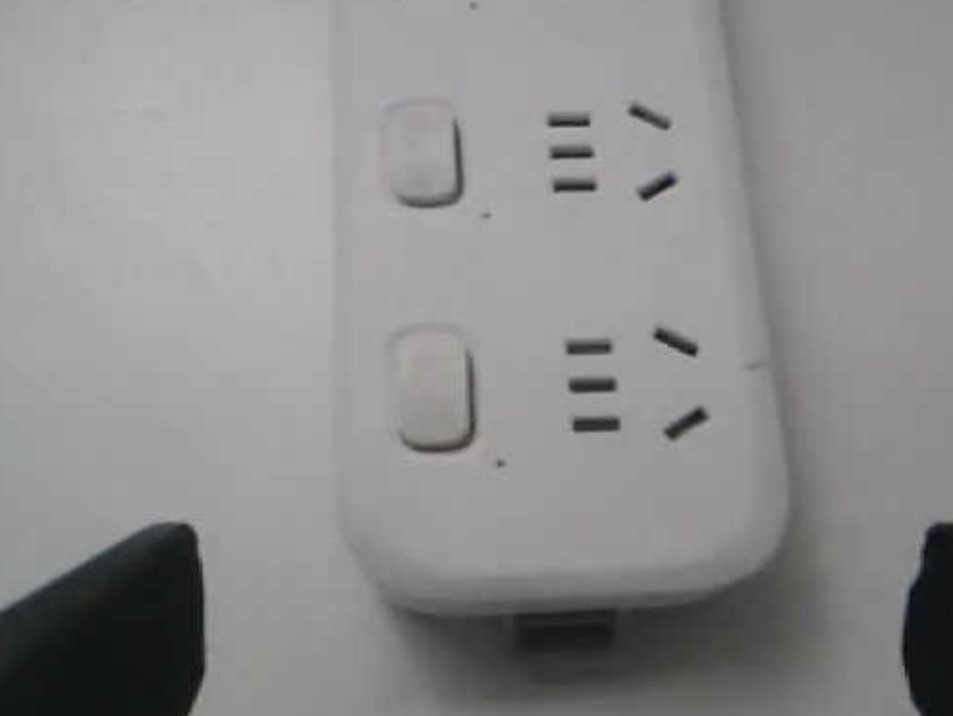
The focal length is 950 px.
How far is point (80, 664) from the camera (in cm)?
9.1
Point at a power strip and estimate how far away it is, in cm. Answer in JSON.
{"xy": [560, 479], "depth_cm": 14.3}
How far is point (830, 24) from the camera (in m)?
0.205
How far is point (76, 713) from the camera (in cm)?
9.0
